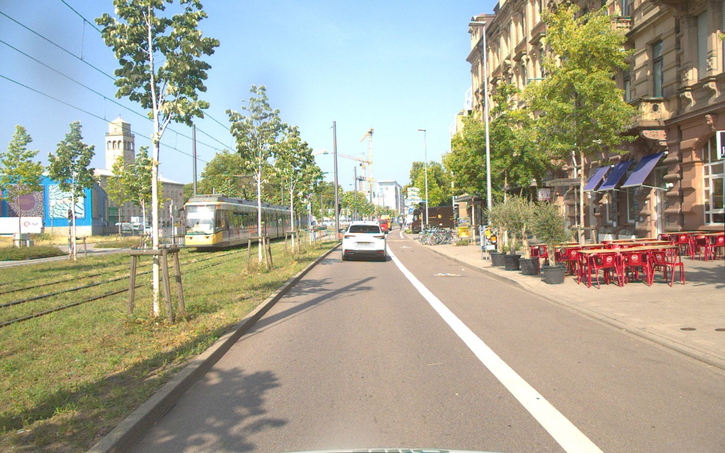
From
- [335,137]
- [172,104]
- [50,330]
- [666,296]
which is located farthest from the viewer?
[335,137]

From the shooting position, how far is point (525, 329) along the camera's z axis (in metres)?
8.95

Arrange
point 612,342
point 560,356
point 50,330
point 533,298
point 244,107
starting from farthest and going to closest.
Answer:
1. point 244,107
2. point 533,298
3. point 50,330
4. point 612,342
5. point 560,356

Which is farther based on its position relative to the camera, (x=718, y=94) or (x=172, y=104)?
(x=718, y=94)

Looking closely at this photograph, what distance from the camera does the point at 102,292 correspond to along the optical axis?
48.4 feet

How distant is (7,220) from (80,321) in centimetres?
7450

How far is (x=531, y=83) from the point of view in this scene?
62.1 ft

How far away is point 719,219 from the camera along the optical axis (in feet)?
67.5

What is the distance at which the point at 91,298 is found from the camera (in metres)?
13.9

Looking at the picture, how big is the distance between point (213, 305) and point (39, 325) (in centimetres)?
273

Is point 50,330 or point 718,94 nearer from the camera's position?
point 50,330

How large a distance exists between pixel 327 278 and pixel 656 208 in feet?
47.4

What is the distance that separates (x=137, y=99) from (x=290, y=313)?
4.11m

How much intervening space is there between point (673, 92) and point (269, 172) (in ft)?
48.6

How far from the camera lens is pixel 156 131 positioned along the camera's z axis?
8818 millimetres

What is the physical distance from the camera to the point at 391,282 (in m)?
16.2

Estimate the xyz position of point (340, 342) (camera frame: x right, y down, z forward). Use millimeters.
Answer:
(-368, 1484, 7893)

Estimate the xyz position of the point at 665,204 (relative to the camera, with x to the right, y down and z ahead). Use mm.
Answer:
(11548, -695, 23692)

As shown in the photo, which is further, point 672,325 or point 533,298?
point 533,298

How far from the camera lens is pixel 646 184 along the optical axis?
2425 centimetres

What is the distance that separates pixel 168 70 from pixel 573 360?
6778 millimetres

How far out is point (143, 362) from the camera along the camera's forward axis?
6399mm

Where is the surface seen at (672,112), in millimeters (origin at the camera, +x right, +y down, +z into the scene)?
(11064, -3823, 22181)
